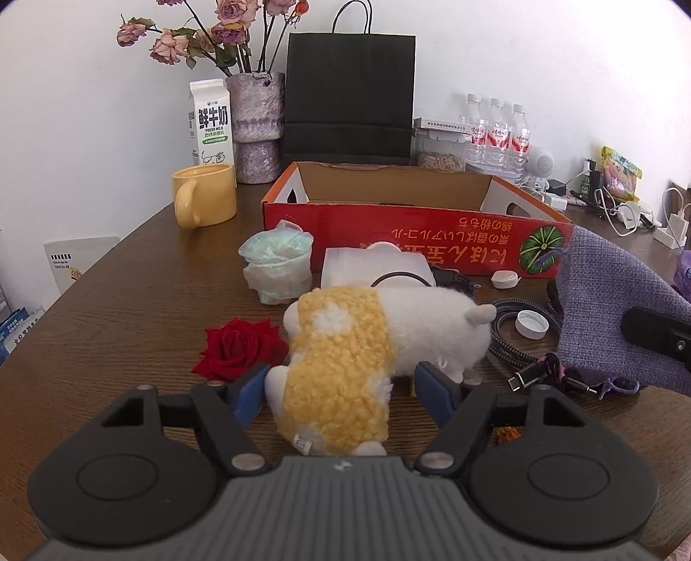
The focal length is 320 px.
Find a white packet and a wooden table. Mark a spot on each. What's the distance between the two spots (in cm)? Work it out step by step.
White packet: pixel (376, 268), depth ≈ 23.6 cm
Wooden table: pixel (129, 310), depth ≈ 25.1 cm
Difference across the image ≈ 22.6 cm
Depth difference = 25.1 − 23.6 = 1.5 cm
Distance = √(difference across the image² + depth difference²) = √(22.6² + 1.5²) = 22.6 cm
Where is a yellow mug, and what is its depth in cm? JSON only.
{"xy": [202, 194], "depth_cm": 39.8}
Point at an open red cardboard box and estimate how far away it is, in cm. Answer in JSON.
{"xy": [410, 232], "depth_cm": 28.7}
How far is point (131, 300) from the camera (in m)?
0.27
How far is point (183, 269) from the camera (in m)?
0.32
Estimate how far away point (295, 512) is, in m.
0.04
